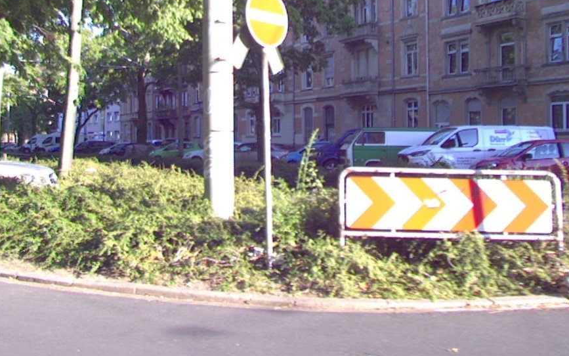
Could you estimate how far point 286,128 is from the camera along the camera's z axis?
56278 mm

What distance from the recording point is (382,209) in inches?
262

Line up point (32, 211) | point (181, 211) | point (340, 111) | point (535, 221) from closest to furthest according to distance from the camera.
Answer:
point (535, 221), point (181, 211), point (32, 211), point (340, 111)

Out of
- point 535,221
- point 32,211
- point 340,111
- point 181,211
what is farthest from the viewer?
point 340,111

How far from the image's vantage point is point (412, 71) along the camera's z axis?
4327 cm

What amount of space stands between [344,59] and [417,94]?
8.03 metres

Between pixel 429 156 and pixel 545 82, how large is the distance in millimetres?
17670

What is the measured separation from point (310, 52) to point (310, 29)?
111 centimetres

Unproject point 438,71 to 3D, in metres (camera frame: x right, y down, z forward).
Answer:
(9.56, -6.55, 41.50)

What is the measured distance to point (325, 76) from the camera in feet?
170

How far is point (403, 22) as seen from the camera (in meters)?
43.6

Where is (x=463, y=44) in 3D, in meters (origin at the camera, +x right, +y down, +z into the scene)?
(10.73, -7.86, 39.83)

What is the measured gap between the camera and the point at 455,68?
40244 millimetres

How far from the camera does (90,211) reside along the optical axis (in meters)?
8.36

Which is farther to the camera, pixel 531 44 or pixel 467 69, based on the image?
pixel 467 69

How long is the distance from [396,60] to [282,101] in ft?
46.7

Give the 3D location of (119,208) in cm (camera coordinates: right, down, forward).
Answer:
(-212, 38, 830)

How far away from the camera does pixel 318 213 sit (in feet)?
24.3

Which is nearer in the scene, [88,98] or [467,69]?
[467,69]

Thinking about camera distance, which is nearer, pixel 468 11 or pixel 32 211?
pixel 32 211

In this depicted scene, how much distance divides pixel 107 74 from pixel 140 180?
36.7 metres

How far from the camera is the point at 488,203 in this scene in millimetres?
6674

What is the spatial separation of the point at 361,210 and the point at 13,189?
17.7ft
